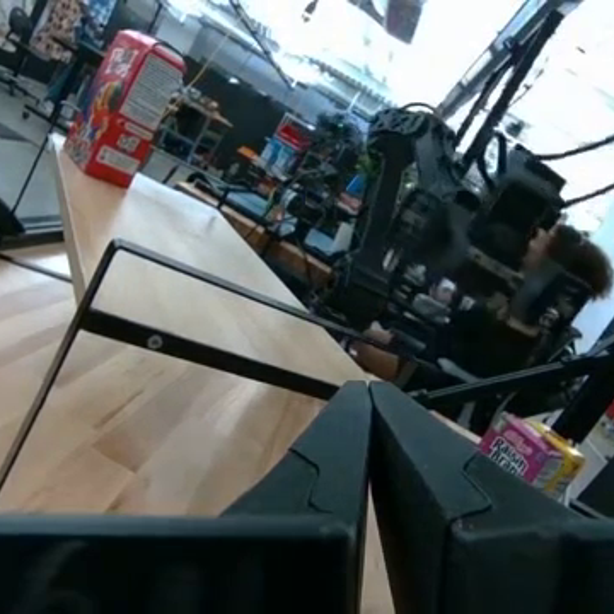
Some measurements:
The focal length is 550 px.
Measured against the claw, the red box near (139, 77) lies left.
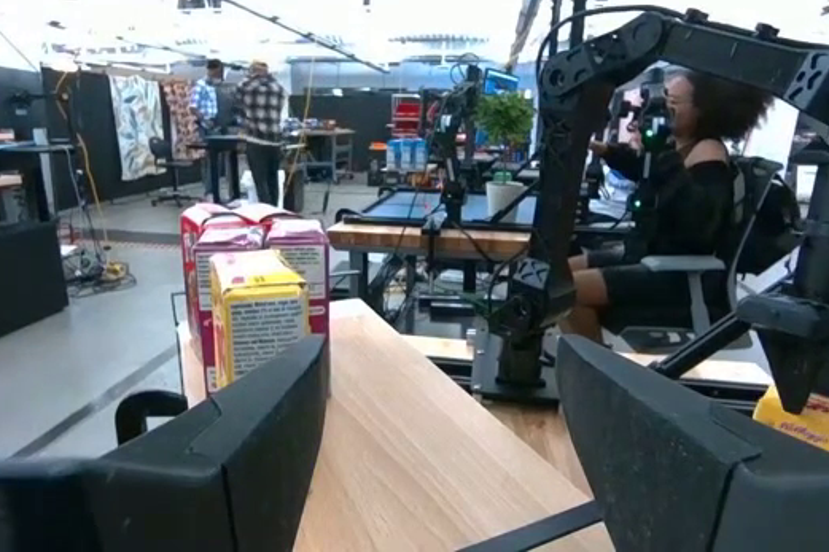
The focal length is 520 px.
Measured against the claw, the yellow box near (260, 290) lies left.
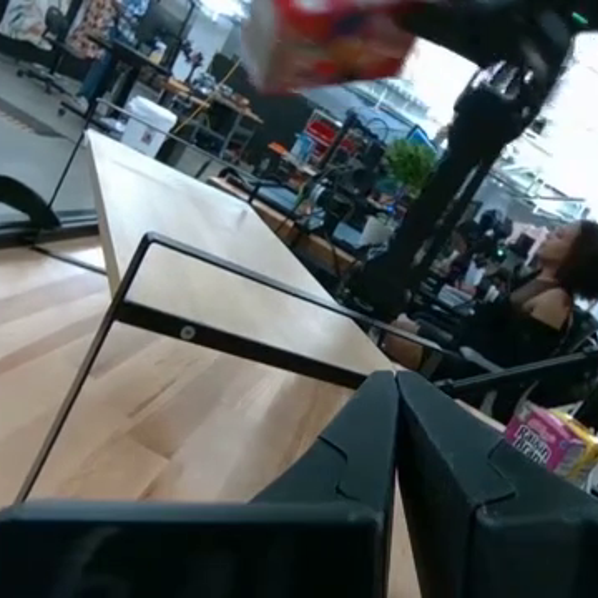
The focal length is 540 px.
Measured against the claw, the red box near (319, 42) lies left.
